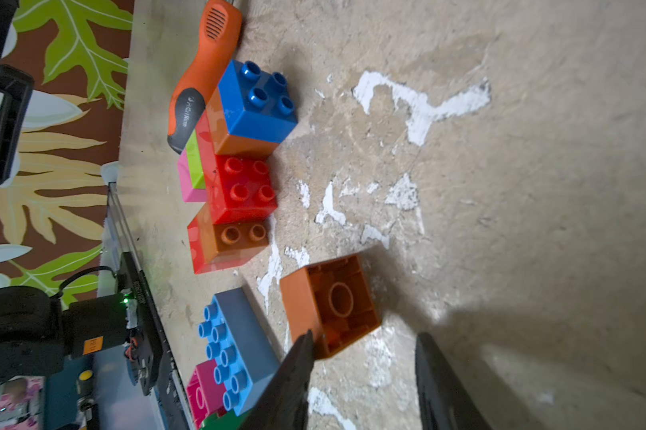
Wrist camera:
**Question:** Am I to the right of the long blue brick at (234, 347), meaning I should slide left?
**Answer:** yes

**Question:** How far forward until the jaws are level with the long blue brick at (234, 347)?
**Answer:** 4.5 centimetres

